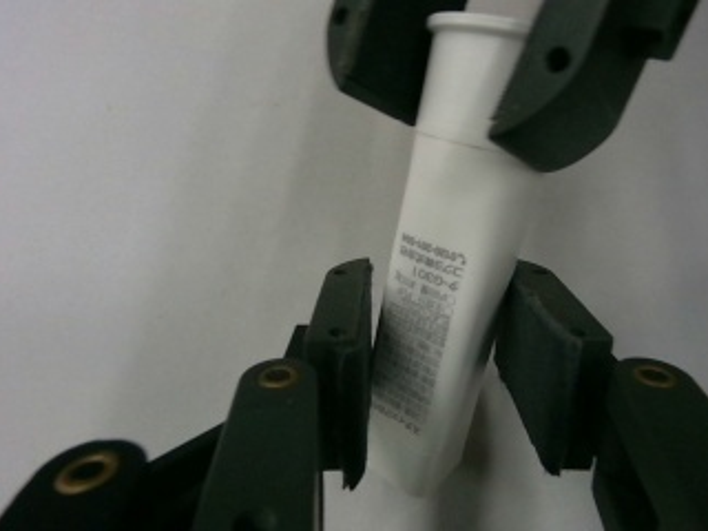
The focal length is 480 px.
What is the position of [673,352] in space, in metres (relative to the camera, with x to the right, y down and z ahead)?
(0.079, 0.022, 0.111)

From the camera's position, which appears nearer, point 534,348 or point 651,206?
point 534,348

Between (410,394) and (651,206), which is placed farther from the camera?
(651,206)

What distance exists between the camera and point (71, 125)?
0.722ft

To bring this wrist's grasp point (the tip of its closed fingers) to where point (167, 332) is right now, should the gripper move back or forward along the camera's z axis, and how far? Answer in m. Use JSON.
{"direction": "forward", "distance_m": 0.044}

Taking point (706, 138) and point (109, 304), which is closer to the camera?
point (706, 138)

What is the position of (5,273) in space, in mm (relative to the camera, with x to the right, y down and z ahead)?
(-128, 3, 188)

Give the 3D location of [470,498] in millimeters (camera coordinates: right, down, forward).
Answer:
(27, 55, 110)

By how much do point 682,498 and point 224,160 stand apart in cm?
17.2

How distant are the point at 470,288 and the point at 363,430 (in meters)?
0.029

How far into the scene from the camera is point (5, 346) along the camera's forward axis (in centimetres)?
17.2

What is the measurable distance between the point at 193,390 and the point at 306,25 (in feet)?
0.511

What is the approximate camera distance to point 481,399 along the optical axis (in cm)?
10.9

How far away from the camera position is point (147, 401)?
14.7cm

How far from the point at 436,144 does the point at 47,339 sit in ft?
0.503

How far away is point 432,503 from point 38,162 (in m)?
0.209

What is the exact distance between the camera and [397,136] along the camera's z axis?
167 mm

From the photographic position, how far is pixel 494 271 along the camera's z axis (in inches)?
3.19

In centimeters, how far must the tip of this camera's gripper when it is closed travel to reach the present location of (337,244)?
5.0

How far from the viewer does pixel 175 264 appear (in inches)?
6.61

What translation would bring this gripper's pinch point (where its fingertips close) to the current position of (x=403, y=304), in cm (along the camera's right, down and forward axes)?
(-1.0, 0.0, -2.4)

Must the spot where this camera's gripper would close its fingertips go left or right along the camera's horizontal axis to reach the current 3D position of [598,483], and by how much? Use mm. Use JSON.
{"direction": "right", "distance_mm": 17}

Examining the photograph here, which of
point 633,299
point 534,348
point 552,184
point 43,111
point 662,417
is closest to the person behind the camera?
point 662,417

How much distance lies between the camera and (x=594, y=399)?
7.1 cm

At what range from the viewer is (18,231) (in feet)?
0.647

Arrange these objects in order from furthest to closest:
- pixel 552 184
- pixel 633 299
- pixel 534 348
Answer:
pixel 552 184 → pixel 633 299 → pixel 534 348

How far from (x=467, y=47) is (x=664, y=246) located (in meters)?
0.091
